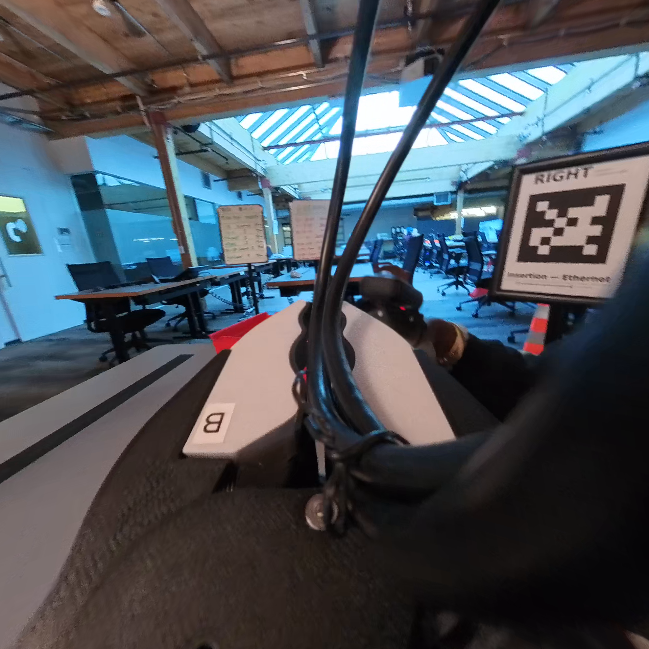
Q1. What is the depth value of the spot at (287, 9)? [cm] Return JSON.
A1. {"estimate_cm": 297}

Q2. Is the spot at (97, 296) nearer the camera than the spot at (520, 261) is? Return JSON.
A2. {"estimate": false}

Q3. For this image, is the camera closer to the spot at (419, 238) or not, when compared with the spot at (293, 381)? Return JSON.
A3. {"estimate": false}

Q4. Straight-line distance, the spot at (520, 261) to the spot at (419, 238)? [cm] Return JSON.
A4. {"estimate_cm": 156}

